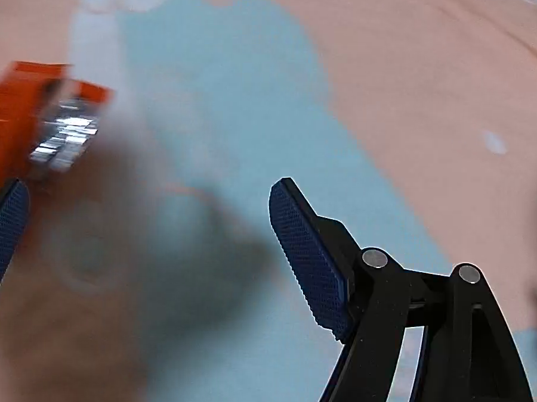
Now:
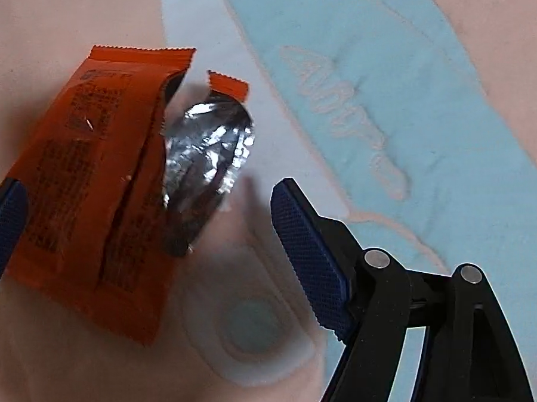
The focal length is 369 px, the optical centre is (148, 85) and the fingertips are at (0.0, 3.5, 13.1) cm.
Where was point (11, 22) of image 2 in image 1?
out of view
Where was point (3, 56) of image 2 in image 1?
out of view
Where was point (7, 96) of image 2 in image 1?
out of view
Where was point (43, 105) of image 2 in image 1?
out of view
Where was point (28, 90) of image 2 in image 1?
out of view
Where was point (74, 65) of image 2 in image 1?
[1, 73]
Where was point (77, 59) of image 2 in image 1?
[4, 69]
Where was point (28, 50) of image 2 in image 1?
out of view
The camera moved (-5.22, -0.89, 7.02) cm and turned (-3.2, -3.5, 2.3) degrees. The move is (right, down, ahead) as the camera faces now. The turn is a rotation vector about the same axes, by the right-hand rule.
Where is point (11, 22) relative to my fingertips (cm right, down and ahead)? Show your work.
In image 1: out of view, so can't triangulate
Estimated depth ≈ 15.9 cm
Right of the camera ≈ -6.3 cm
Down from the camera ≈ -2.9 cm
Offset = (right, down, depth) − fingertips = (-6.3, -2.9, 15.9) − (0.0, 3.5, 13.1) = (-6.3, -6.4, 2.8) cm
Between the fingers? no
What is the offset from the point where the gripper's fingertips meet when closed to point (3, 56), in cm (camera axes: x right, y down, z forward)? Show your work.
In image 1: out of view, so can't triangulate
Estimated depth ≈ 16.1 cm
Right of the camera ≈ -6.7 cm
Down from the camera ≈ -1.4 cm
Offset = (right, down, depth) − fingertips = (-6.7, -1.4, 16.1) − (0.0, 3.5, 13.1) = (-6.7, -4.9, 3.0) cm
Between the fingers? no
